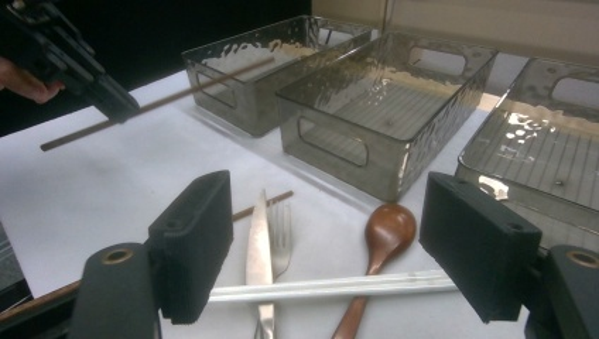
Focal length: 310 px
Query: What distance separates the spot at (466, 120) from the camera?
(1) 1.642 meters (2) 0.811 meters (3) 3.326 meters (4) 0.400 meters
Result: 4
Query: When you look at this picture and think about how far things are from the camera, which would you say is nearer, the spot at (303, 315) or the spot at (520, 86)?
(1) the spot at (520, 86) (2) the spot at (303, 315)
Result: 2
Query: Tell me the distance between the spot at (362, 310) and the spot at (430, 297).
(1) 0.035 meters (2) 0.054 meters
Result: 2
Query: Could you work out the distance between the spot at (520, 86) and the spot at (303, 315)?
(1) 0.375 meters (2) 0.083 meters (3) 0.176 meters (4) 0.039 meters
Result: 1
Query: distance from camera to the spot at (321, 319)?
(1) 0.220 meters (2) 0.332 meters
Result: 1
Query: For this image, determine the depth of the spot at (187, 123).
(1) 0.243 meters (2) 0.075 meters (3) 0.135 meters (4) 0.435 meters
Result: 4
Query: Camera-to-spot at (362, 310) range?
(1) 0.121 meters (2) 0.068 meters (3) 0.216 meters
Result: 3
